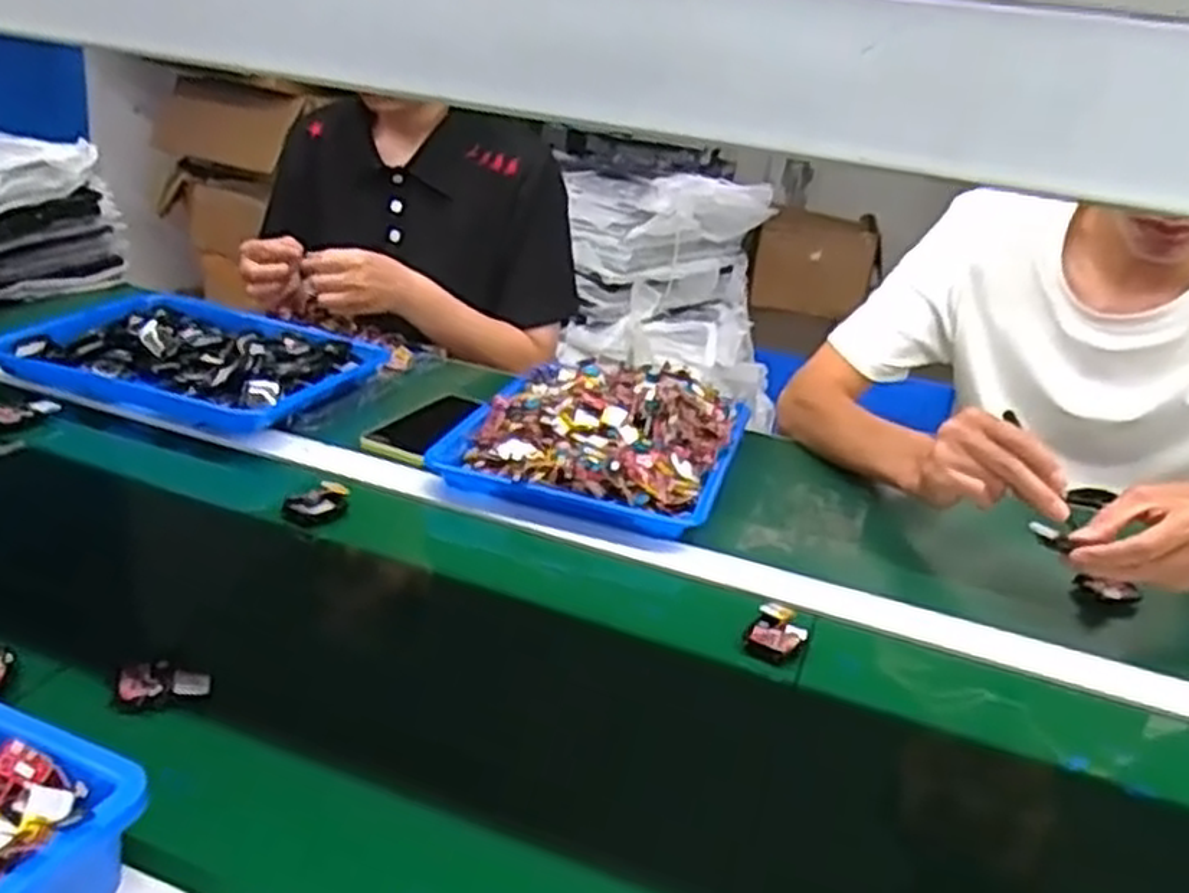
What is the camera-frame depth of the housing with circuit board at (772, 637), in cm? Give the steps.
Edge pixels: (787, 606), (758, 659)
True span parallel to the image plane ≈ 4.3 cm
Span in the image = sqrt((787 - 758)^2 + (659 - 606)^2) = 60 px
Focal length ≈ 970 px
Distance = focal length * true span / span in the image = 970 * 4.3 / 60 = 69.5 cm
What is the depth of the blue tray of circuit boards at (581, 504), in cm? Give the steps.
Edge pixels: (424, 463), (732, 463)
True span parallel to the image plane ≈ 29.2 cm
Span in the image = 732 - 424 = 308 px
Distance = focal length * true span / span in the image = 970 * 29.2 / 308 = 92.0 cm
